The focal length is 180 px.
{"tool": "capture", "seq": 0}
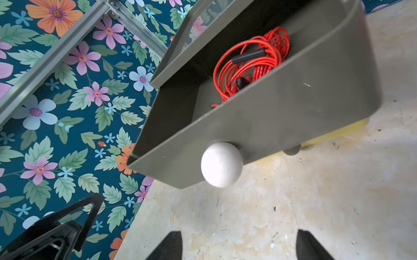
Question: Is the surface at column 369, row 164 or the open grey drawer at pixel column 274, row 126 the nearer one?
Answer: the open grey drawer at pixel column 274, row 126

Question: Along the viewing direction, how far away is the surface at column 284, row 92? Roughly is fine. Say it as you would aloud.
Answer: nine centimetres

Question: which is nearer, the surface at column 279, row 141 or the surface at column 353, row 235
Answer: the surface at column 279, row 141

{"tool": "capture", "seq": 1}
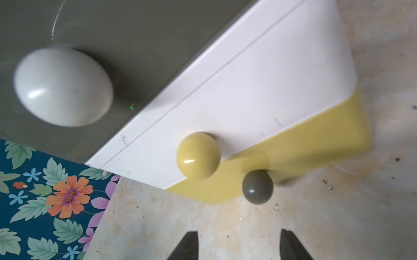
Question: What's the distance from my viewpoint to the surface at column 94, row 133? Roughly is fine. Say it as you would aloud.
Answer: thirteen centimetres

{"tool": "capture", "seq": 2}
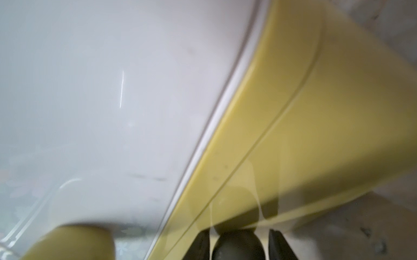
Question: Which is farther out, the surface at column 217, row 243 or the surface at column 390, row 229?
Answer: the surface at column 217, row 243

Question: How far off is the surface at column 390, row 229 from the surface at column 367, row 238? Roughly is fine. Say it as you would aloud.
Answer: one centimetre

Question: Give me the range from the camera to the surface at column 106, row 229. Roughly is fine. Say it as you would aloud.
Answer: eight centimetres

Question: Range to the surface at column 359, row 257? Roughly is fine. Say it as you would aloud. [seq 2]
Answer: seven centimetres

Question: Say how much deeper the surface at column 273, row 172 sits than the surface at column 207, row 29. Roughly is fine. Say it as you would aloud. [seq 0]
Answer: twelve centimetres

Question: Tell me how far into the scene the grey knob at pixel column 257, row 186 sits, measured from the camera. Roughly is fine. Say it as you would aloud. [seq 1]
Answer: fifteen centimetres

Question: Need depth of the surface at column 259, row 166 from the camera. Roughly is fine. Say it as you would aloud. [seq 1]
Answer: fifteen centimetres

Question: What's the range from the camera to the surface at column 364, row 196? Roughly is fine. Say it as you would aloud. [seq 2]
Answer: seven centimetres

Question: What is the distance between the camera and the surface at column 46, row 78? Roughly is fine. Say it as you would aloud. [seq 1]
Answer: eight centimetres

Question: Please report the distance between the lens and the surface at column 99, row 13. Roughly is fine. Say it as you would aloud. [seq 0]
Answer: sixty-five centimetres

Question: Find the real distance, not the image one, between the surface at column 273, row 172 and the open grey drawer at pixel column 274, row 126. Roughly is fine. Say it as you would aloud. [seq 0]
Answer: twenty-one centimetres

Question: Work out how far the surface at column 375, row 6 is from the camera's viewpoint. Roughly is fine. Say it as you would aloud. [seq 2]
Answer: nine centimetres

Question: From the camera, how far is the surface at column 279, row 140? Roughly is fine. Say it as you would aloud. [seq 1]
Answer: twelve centimetres

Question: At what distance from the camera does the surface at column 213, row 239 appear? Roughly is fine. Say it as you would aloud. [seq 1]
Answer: twenty-one centimetres

